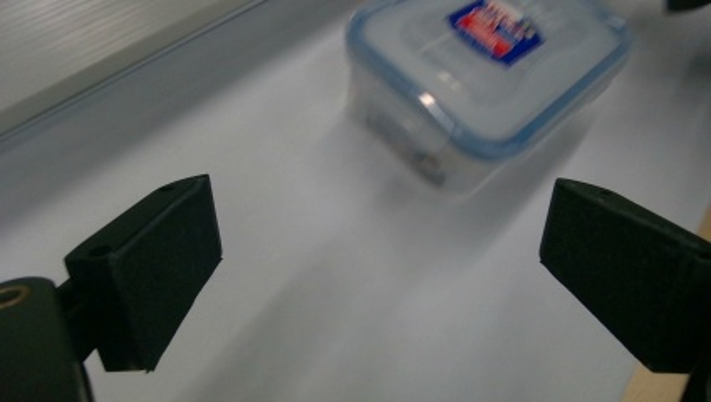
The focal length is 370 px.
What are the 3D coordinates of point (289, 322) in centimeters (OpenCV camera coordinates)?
(-2.6, 4.8, 14.4)

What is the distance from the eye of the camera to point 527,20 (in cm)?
16.5

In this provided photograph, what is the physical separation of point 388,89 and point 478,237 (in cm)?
8.0

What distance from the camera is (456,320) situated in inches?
5.99

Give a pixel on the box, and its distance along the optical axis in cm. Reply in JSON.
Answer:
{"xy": [487, 79], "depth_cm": 14.6}

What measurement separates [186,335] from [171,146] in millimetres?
89

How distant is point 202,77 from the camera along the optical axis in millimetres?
194

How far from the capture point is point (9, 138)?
0.538ft

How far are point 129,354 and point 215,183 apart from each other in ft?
0.362

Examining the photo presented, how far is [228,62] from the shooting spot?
0.201m

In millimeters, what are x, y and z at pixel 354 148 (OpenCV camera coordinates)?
(-1, -27, 185)

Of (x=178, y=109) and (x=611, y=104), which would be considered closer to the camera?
(x=178, y=109)

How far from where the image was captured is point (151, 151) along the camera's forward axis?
171 millimetres

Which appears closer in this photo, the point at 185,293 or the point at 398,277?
the point at 185,293

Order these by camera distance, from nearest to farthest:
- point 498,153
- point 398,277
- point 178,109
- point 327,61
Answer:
point 498,153
point 398,277
point 178,109
point 327,61

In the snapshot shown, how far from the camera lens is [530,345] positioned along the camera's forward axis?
0.151 m

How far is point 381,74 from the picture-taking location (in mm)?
145

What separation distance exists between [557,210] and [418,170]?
0.298 feet
